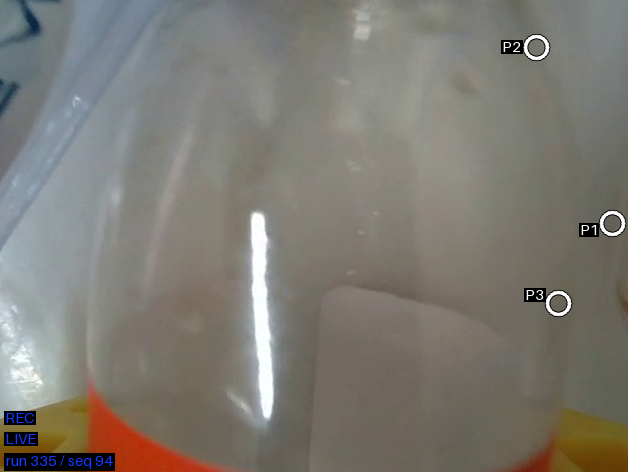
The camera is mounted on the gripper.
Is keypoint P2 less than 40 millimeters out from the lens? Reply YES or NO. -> NO
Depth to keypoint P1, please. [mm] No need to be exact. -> The camera is 94 millimeters from keypoint P1.
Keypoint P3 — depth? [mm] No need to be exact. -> I'd estimate 98 millimeters.
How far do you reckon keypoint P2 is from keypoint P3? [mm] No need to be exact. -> The distance is about 51 millimeters.
